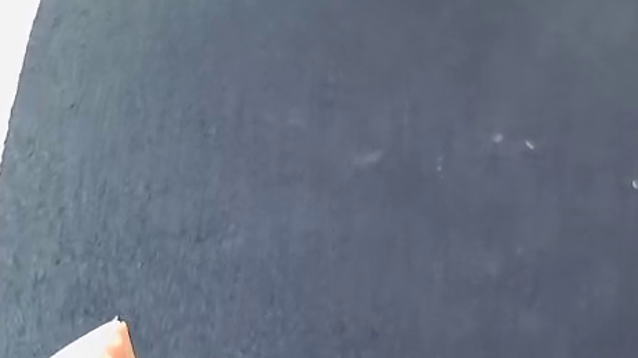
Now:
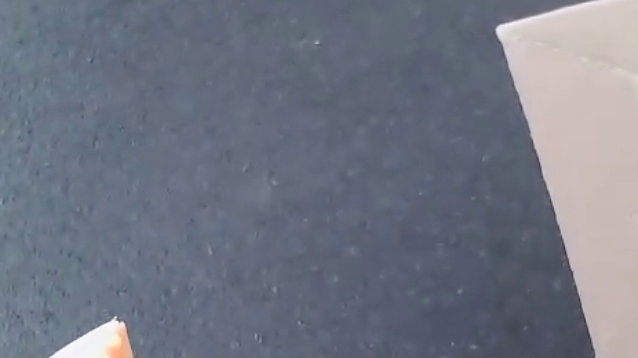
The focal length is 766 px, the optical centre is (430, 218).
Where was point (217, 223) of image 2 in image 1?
[597, 37]
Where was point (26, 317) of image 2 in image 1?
[454, 60]
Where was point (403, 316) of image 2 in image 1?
out of view
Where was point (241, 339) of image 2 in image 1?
[610, 100]
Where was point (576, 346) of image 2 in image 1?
out of view
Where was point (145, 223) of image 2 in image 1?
[549, 27]
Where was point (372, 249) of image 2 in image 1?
out of view
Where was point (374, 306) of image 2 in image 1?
out of view
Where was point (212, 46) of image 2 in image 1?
out of view
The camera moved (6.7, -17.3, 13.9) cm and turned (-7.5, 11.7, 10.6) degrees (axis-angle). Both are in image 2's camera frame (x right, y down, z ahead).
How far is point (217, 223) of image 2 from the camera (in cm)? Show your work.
Match in image 1: (597, 37)
Lens distortion: too large to triangulate
Depth by eye ≈ 28.2 cm
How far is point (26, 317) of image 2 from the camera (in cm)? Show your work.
Match in image 1: (454, 60)
Lens distortion: too large to triangulate
Depth by eye ≈ 25.7 cm
